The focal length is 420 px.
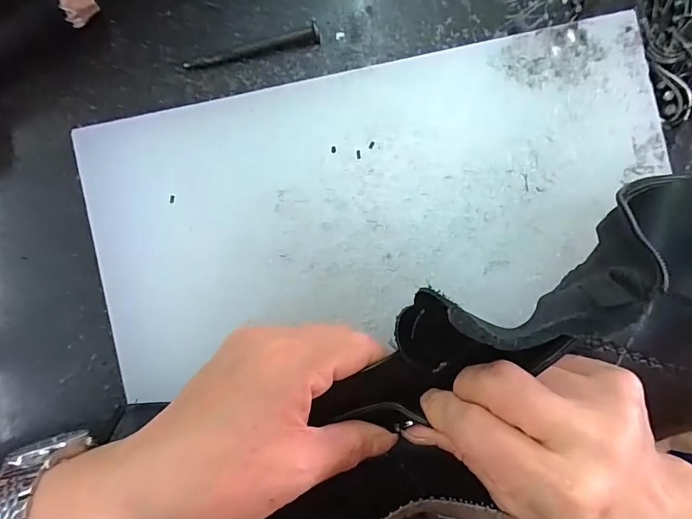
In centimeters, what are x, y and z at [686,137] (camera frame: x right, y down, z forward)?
(19.9, -7.1, 24.3)

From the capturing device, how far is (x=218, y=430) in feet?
0.485

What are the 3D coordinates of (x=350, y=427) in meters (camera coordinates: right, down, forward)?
(0.002, 0.072, 0.176)

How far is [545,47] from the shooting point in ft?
0.731

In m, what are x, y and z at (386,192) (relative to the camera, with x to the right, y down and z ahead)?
(0.021, -0.034, 0.219)

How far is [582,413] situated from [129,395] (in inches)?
8.20

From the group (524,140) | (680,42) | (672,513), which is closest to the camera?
(672,513)

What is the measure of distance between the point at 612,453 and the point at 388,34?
24.0 centimetres

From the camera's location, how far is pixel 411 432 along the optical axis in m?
0.189

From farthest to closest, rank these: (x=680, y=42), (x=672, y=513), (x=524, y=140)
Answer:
(x=680, y=42) → (x=524, y=140) → (x=672, y=513)

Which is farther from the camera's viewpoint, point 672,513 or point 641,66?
point 641,66

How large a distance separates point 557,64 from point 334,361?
19.2 centimetres

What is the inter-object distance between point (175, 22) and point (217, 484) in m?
0.254

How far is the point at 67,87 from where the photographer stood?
267 millimetres

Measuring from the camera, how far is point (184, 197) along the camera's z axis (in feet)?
0.733

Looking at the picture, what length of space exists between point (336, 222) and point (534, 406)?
0.414ft

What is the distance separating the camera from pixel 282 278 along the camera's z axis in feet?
0.713

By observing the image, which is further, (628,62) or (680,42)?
(680,42)

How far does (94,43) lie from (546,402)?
30.4 centimetres

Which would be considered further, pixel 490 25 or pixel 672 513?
pixel 490 25

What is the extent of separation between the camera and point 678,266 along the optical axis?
0.185 meters

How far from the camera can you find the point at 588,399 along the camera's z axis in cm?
15.2

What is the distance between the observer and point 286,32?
25.8 cm
